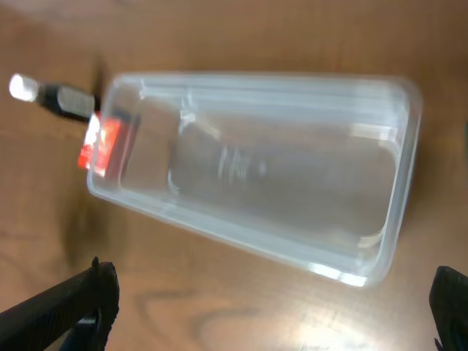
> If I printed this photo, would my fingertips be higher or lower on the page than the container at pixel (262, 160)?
lower
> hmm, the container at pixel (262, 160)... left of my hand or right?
left
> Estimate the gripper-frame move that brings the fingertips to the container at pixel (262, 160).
left 0.6 in, down 2.4 in, forward 10.0 in
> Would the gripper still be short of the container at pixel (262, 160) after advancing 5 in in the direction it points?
yes
